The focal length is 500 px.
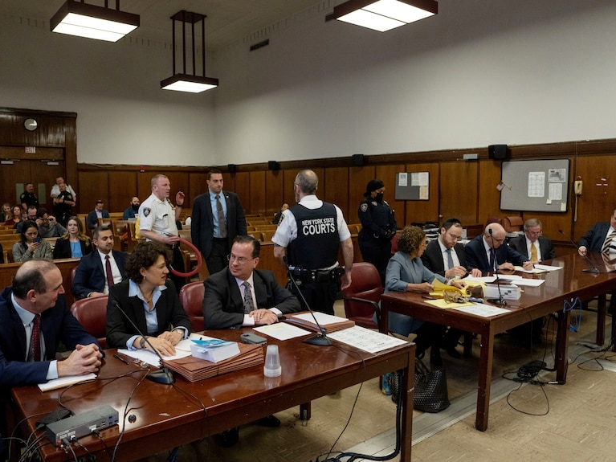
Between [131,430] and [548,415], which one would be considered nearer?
[131,430]

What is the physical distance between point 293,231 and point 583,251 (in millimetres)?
3705

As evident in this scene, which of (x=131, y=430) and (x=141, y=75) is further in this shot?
(x=141, y=75)

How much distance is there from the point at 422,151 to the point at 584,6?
3.21 m

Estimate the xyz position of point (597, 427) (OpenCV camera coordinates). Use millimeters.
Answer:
(1811, 1225, 3202)

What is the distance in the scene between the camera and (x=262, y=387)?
1.88 metres

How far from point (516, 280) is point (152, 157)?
36.9 feet

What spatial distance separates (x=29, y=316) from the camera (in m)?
2.14

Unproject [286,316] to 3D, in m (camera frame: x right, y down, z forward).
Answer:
(-0.12, 0.49, 2.88)

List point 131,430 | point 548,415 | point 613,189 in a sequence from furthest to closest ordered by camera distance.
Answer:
1. point 613,189
2. point 548,415
3. point 131,430

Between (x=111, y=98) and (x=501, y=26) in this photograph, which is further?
(x=111, y=98)

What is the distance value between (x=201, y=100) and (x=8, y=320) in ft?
42.0

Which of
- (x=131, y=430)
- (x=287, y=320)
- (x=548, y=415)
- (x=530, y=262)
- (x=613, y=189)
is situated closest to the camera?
(x=131, y=430)

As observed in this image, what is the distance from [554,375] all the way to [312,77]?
28.4 ft

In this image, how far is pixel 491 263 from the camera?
188 inches

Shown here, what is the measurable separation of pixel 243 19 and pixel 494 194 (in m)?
6.92

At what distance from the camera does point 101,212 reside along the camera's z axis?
10.8 metres

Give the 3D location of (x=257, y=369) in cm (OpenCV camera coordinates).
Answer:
(-21, 57, 207)

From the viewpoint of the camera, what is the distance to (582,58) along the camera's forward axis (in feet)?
23.0

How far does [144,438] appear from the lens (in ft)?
5.16

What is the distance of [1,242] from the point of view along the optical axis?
22.1 feet

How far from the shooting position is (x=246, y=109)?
13036 millimetres

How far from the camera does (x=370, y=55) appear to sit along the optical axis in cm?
988
